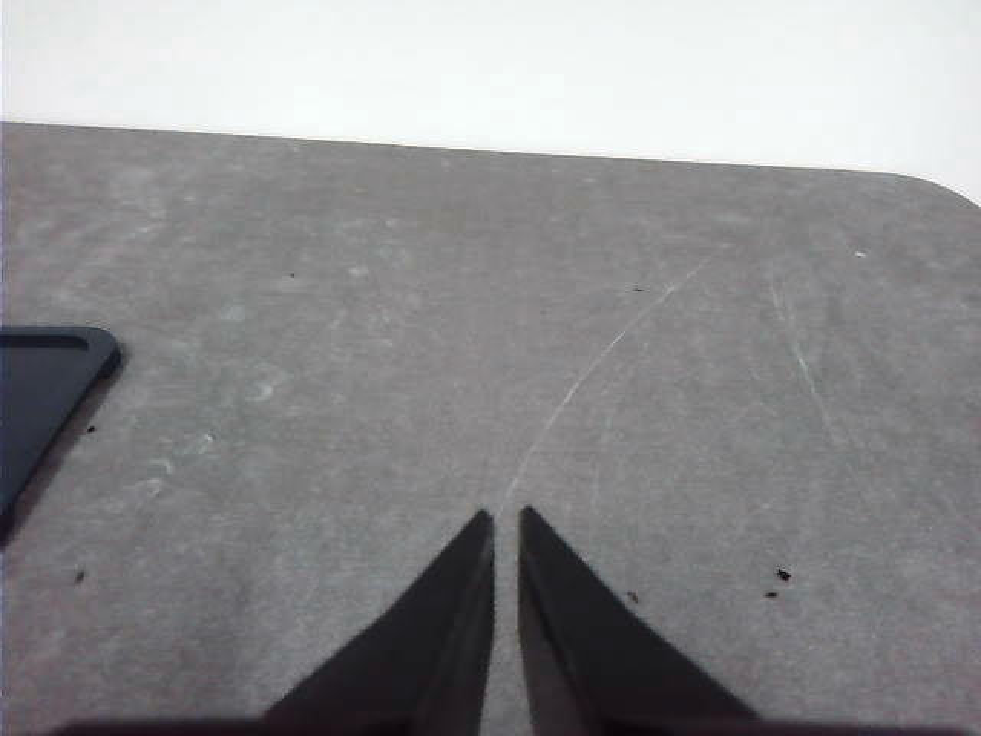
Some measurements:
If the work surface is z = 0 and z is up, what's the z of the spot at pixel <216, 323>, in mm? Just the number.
0
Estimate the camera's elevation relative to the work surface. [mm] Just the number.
211
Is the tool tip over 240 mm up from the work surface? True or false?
False.
